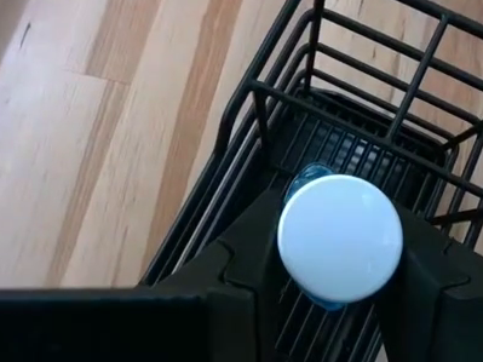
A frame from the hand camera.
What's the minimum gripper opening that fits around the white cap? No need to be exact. about 1 in
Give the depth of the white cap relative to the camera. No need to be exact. about 3 in
